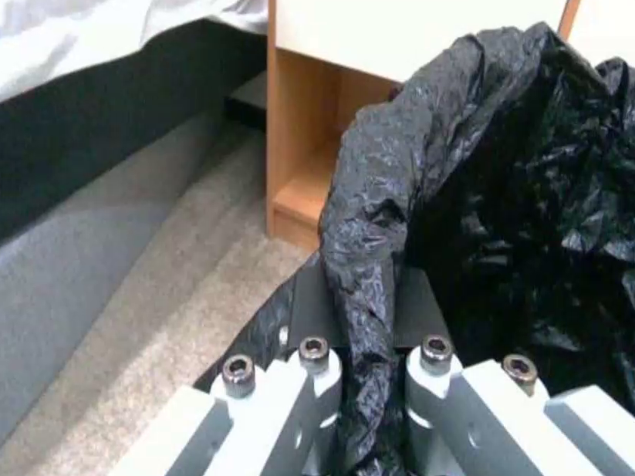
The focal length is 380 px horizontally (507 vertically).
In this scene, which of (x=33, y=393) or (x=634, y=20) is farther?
(x=33, y=393)

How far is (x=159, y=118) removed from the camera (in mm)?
530

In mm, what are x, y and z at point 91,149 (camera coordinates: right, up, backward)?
(-261, 77, -438)

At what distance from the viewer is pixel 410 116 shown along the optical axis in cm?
13.8

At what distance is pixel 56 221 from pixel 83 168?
5.7 centimetres

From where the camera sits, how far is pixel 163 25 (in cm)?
42.4

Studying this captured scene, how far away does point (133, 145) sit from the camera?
50.3cm

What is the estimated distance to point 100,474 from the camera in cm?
42.3

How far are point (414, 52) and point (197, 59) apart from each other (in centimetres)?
31.0

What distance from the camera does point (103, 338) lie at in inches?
21.40

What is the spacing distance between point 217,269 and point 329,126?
36.1cm

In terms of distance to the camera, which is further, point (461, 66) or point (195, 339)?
point (195, 339)

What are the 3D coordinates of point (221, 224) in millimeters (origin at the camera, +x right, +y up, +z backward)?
(-189, 20, -749)

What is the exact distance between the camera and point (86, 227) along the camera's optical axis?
497 mm

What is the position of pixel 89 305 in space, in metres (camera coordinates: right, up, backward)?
(-0.327, -0.072, -0.535)

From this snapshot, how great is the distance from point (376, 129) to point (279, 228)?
1.981 ft

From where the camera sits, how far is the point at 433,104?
0.472ft

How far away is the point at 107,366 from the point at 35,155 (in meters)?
0.241

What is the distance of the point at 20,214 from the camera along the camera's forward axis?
1.254 ft

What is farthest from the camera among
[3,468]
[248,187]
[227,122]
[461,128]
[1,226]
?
[227,122]

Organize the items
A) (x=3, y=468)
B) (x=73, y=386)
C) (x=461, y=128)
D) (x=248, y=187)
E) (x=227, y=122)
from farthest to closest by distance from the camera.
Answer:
(x=227, y=122) → (x=248, y=187) → (x=73, y=386) → (x=3, y=468) → (x=461, y=128)

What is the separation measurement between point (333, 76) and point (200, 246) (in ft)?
1.257

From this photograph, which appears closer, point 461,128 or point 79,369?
point 461,128
